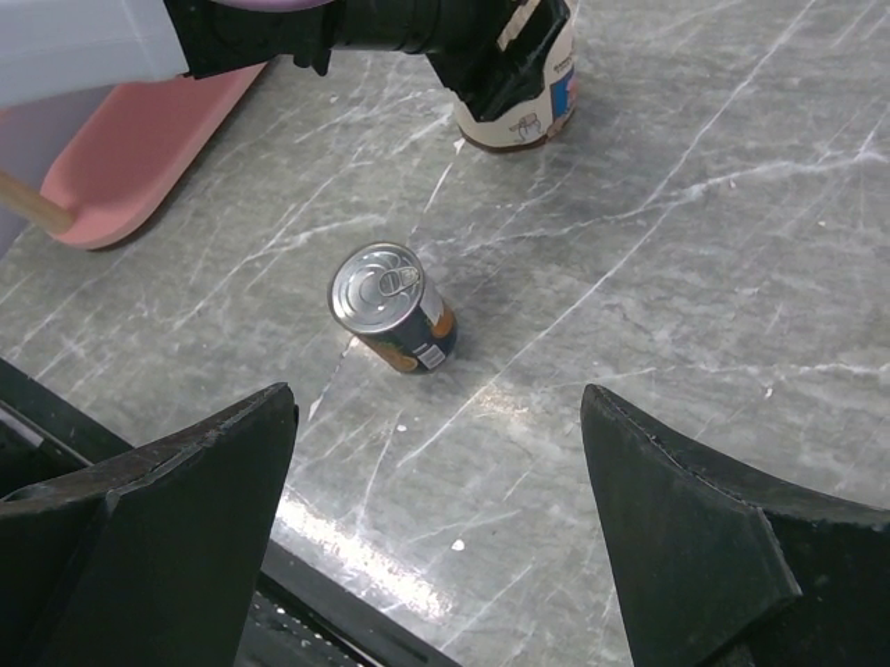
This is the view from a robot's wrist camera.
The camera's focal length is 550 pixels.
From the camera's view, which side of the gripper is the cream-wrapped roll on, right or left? Right
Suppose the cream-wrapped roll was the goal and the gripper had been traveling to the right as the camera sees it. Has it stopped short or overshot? Stopped short
